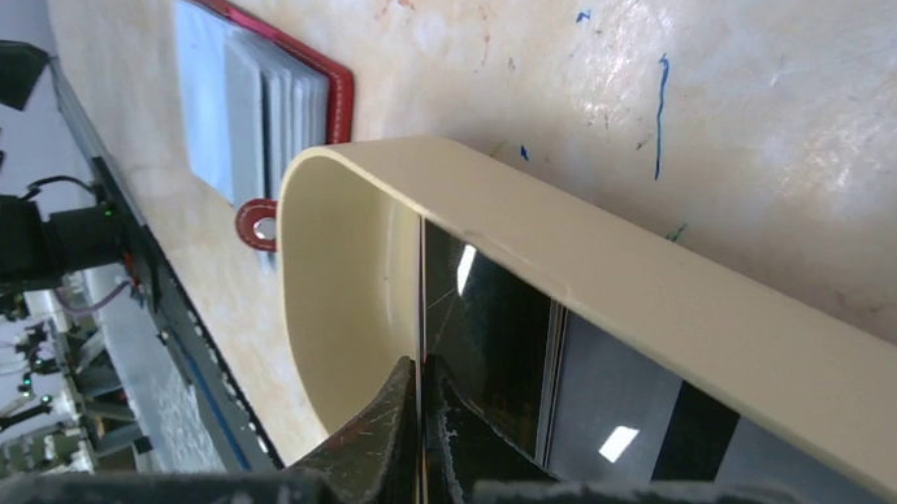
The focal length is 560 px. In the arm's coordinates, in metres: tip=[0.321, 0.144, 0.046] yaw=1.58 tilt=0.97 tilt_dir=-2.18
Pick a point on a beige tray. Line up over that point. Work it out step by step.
Beige tray: at (861, 403)
Spot straight below the gripper: (487, 341)
Gap right in the picture ≈ 0.090 m
Gap up in the picture ≈ 0.032 m, after correcting for the viewing angle (in raw pixels, the point is below the landing spot)
Picture right, in the arm's axes = (cos(yaw), sin(yaw)) = (cos(1.58), sin(1.58)) = (-0.009, 1.000)
Picture up, in the arm's axes = (-sin(yaw), cos(yaw)) = (-1.000, -0.009)
Move = gap right * picture right + gap up * picture up = 0.090 * (-0.009, 1.000) + 0.032 * (-1.000, -0.009) = (-0.033, 0.090) m
Goal = tip + move = (0.321, 0.144) + (-0.033, 0.090) = (0.288, 0.234) m
Length of the move = sqrt((-0.033)^2 + 0.090^2) = 0.096 m
Lined up before the move (within 0.02 m)? 0.096 >= 0.02, so no
